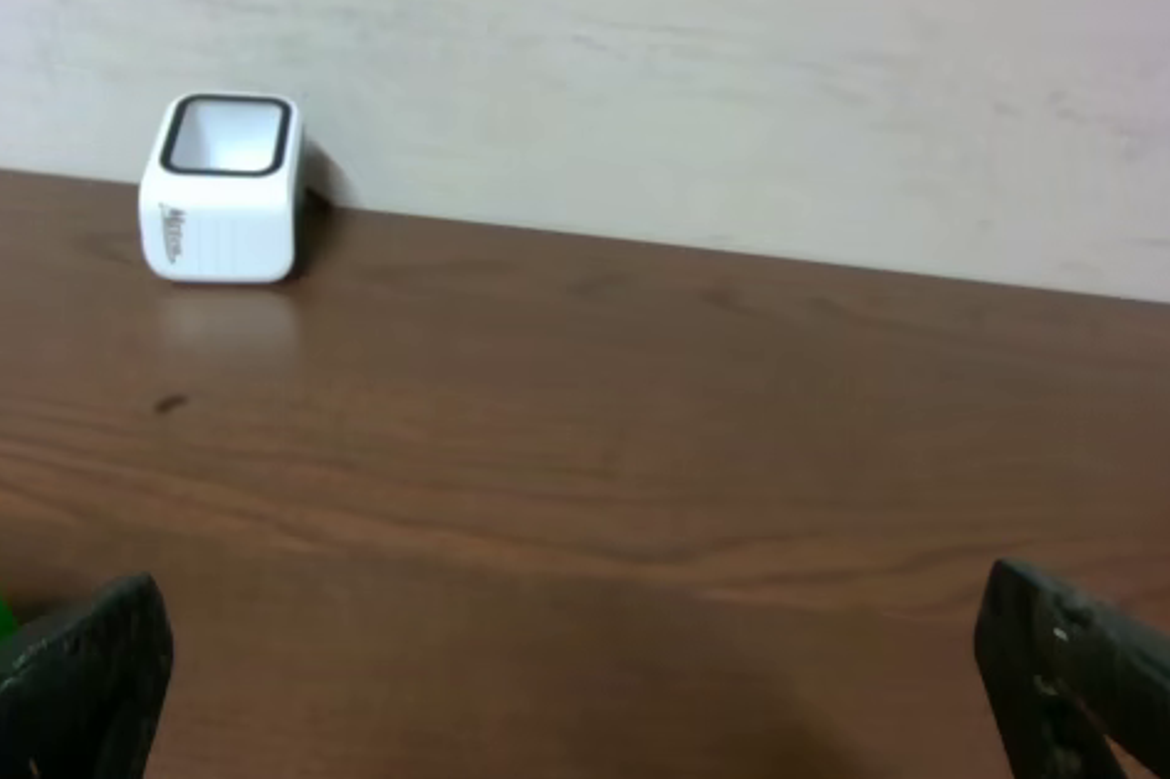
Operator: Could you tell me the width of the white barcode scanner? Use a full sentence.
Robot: The breadth of the white barcode scanner is about 8.7 cm.
